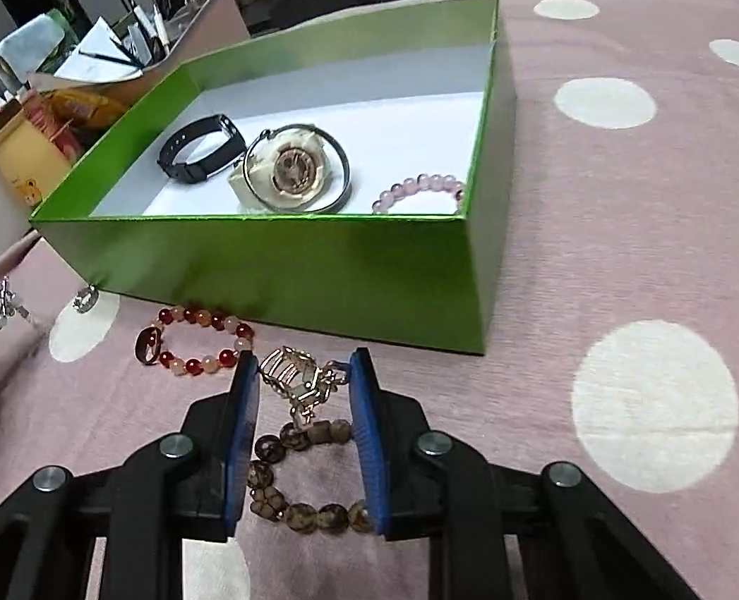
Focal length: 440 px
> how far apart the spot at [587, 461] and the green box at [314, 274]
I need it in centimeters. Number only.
12.0
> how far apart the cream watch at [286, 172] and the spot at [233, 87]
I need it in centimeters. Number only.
16.1
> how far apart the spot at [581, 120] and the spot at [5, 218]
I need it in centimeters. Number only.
57.0
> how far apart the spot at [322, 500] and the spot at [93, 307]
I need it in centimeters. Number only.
21.8
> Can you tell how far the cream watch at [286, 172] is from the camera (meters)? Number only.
0.234
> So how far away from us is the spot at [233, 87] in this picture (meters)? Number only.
0.328
